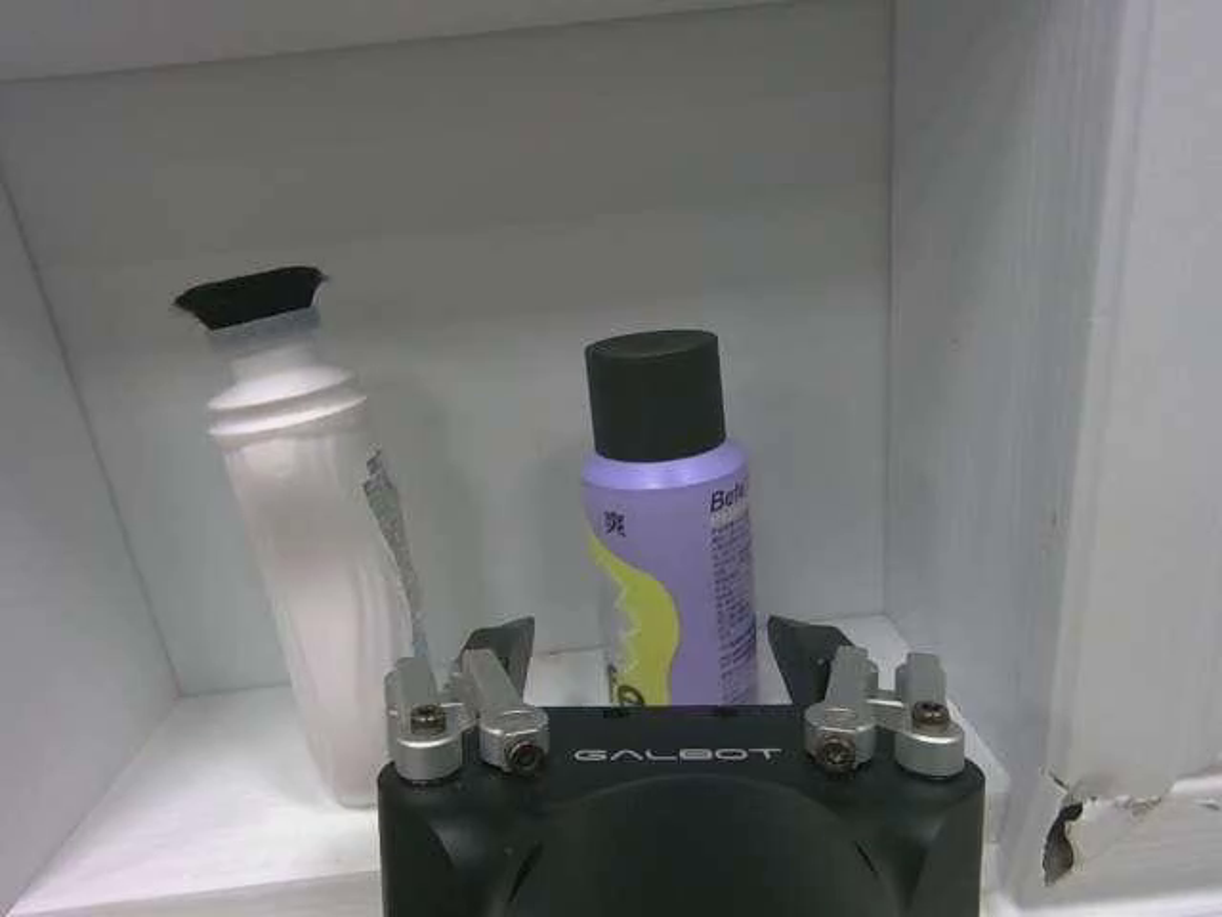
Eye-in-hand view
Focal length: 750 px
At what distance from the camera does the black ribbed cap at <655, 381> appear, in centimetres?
About 17.5 centimetres

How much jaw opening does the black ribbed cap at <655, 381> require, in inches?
About 1.3 inches

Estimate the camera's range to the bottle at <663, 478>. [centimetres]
About 17.8 centimetres

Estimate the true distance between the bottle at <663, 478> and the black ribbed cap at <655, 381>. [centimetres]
About 2.3 centimetres

